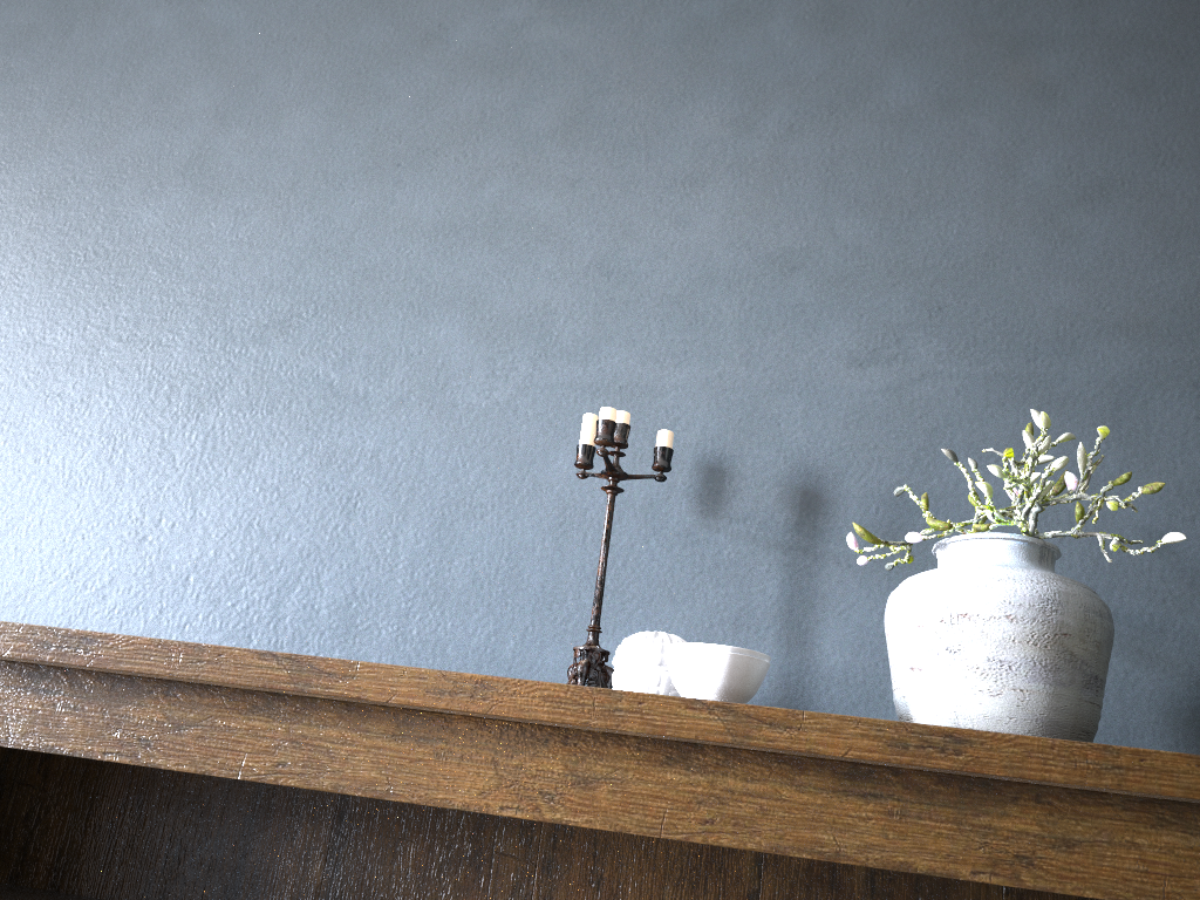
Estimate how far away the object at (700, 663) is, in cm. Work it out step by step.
Edge pixels: (613, 657), (765, 675)
Real size: about 18.0 cm
Size in the image = sqrt((765 - 613)^2 + (675 - 657)^2) = 153 px
Focal length: about 1040 px
Depth = focal length * real size / size in the image = 1040 * 18.0 / 153 = 122.4 cm
